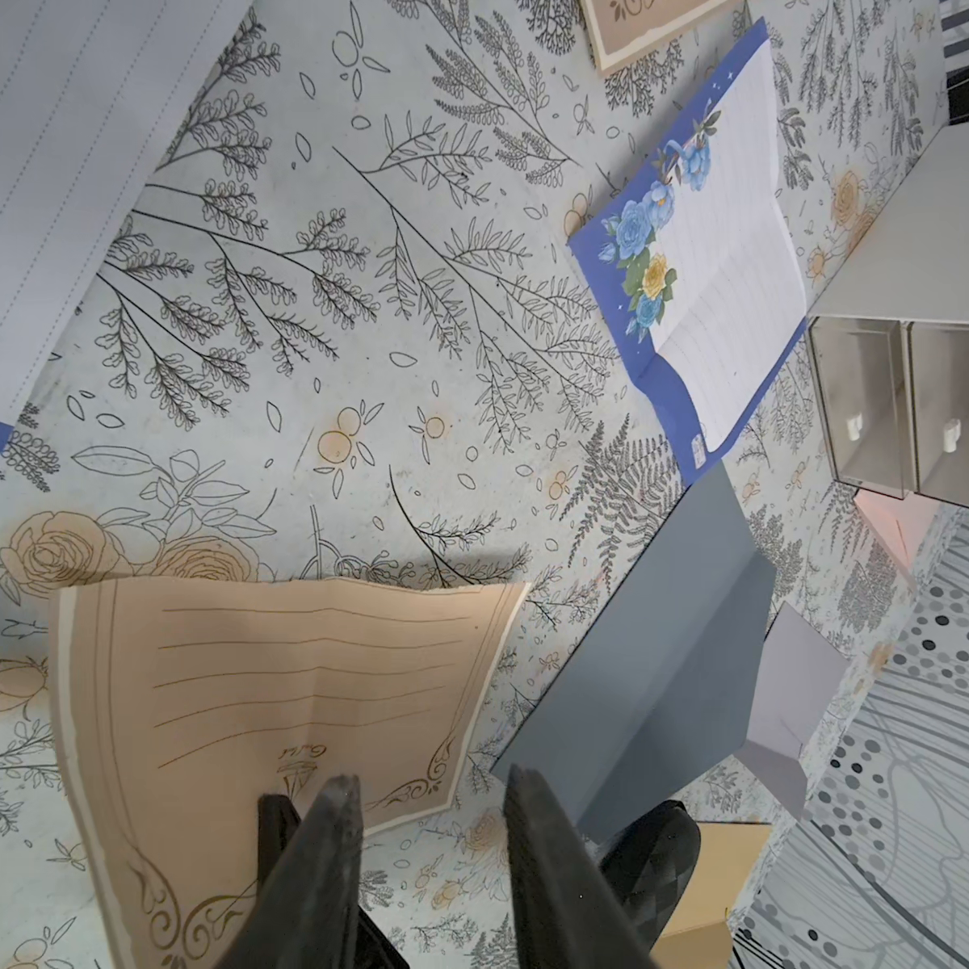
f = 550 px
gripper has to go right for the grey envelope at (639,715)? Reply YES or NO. YES.
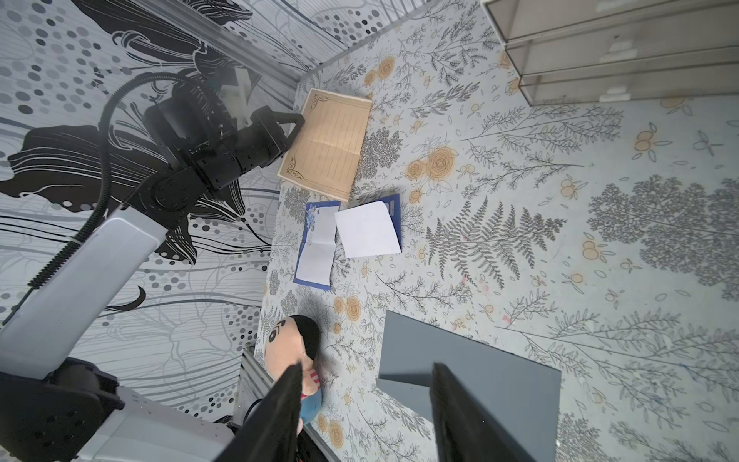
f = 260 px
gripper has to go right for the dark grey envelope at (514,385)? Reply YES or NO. YES.
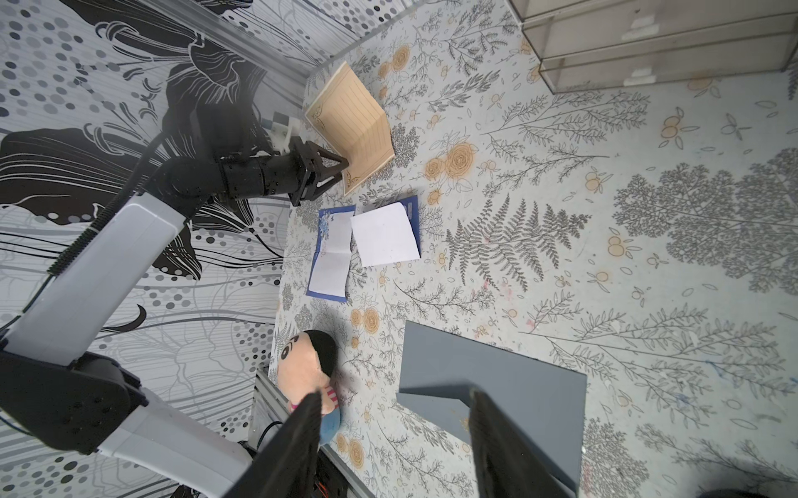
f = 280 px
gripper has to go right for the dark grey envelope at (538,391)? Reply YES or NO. YES.
